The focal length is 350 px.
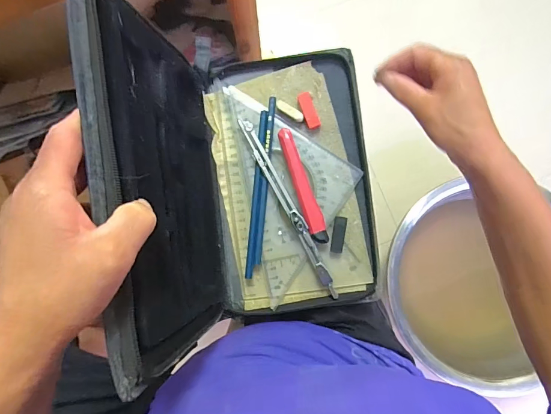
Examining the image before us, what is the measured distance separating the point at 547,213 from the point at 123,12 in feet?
1.124

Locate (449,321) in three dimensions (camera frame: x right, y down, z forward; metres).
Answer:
(0.367, 0.240, 0.725)

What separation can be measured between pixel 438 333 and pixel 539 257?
0.550 metres

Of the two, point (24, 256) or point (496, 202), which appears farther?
point (496, 202)

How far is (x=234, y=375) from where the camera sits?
291 mm

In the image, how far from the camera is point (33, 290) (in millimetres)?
173

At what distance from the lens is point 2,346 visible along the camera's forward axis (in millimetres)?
167

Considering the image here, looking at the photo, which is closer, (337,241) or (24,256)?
(24,256)

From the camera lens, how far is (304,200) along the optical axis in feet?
1.177

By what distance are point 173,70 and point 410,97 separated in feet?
0.694

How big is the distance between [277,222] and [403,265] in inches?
20.83

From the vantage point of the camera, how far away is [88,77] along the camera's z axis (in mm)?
218

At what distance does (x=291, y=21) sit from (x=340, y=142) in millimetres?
1049

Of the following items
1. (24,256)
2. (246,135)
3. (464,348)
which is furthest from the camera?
(464,348)

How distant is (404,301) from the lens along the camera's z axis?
800 mm

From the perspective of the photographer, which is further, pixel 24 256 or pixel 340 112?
pixel 340 112

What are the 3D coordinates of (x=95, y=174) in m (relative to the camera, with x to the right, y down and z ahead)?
(-0.107, -0.020, 0.214)

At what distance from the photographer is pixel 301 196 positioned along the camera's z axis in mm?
359

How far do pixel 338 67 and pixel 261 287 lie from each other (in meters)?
0.246

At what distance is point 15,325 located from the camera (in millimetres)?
169

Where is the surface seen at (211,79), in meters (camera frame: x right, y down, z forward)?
(-0.068, -0.138, 0.382)

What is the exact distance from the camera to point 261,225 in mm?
367

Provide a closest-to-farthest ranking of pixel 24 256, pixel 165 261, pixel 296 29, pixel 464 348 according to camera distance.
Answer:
pixel 24 256 → pixel 165 261 → pixel 464 348 → pixel 296 29
